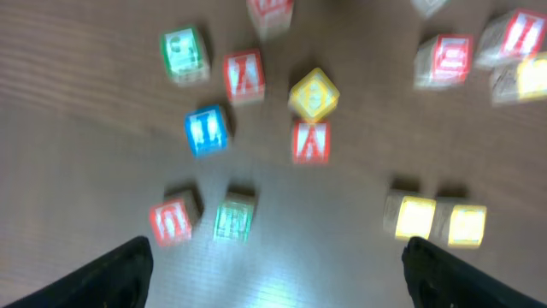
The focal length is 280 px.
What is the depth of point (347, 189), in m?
0.265
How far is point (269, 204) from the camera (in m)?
0.265
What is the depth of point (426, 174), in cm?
26.6
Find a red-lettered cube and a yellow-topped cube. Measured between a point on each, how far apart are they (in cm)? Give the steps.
Red-lettered cube: pixel (244, 73), depth ≈ 22.6 cm
Yellow-topped cube: pixel (414, 221), depth ≈ 23.8 cm
Difference in the image plane ≈ 19.1 cm
Depth difference = 23.8 − 22.6 = 1.2 cm
Straight-line distance = √(difference in the image plane² + depth difference²) = √(19.1² + 1.2²) = 19.1 cm
